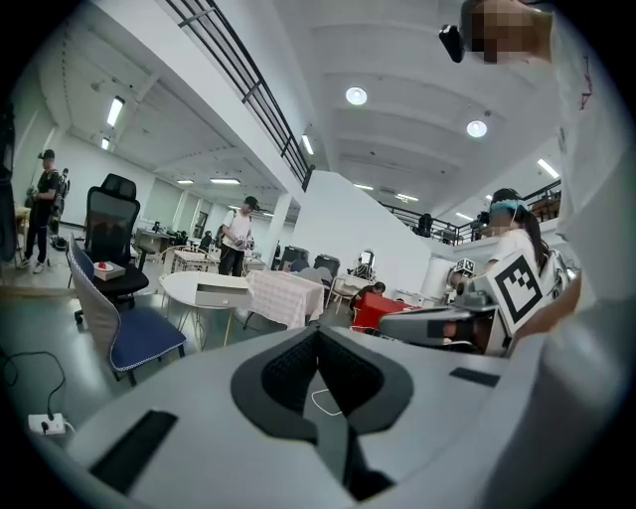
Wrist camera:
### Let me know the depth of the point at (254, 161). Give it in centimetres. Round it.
approx. 244 centimetres

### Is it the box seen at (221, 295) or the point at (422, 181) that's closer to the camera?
the box seen at (221, 295)

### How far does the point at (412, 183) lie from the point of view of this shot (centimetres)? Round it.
approx. 625 centimetres

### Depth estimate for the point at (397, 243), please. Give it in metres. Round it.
approx. 3.82 metres

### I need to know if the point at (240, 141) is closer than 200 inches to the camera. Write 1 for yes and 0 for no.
1

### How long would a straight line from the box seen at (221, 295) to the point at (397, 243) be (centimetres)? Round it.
approx. 420 centimetres

